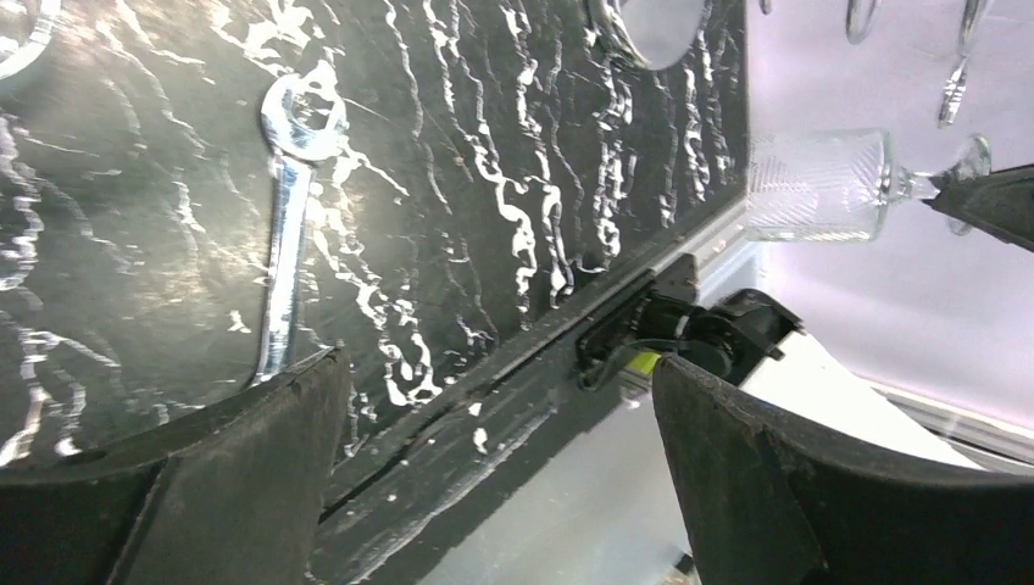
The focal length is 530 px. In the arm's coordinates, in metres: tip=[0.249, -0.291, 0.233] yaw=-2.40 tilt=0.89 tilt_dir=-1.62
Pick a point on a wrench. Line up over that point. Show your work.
Wrench: pixel (303, 145)
Going straight down, the gripper lands at: (254, 244)
Offset right in the picture ≈ 0.032 m
Offset up in the picture ≈ 0.056 m
Picture right, in the arm's axes = (cos(yaw), sin(yaw)) = (cos(-2.40), sin(-2.40)) = (-0.737, -0.675)
Picture up, in the arm's axes = (-sin(yaw), cos(yaw)) = (0.675, -0.737)
Move = offset right × picture right + offset up × picture up = 0.032 × (-0.737, -0.675) + 0.056 × (0.675, -0.737) = (0.014, -0.063) m
Goal = tip + move = (0.249, -0.291) + (0.014, -0.063) = (0.263, -0.354) m
Length of the move = √(0.014² + (-0.063)²) = 0.065 m
Already lined up (within 0.02 m)? 0.065 ≥ 0.02, so no
